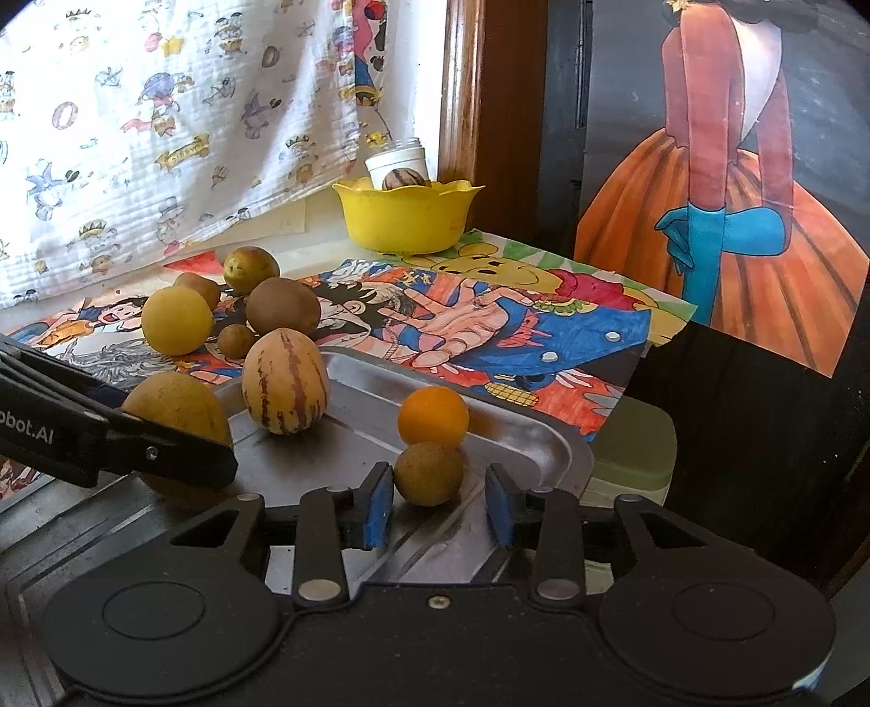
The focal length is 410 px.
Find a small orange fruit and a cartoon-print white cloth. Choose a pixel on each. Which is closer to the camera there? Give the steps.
Small orange fruit: pixel (433, 413), depth: about 17.8 cm
Cartoon-print white cloth: pixel (155, 123), depth: about 30.9 cm
Depths: 17.8 < 30.9
Answer: small orange fruit
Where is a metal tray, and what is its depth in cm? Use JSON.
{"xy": [445, 543], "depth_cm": 14.7}
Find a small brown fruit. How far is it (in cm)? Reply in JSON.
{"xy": [282, 303], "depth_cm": 28.0}
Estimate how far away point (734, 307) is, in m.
0.587
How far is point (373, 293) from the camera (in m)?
0.404
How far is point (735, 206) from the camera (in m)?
0.519
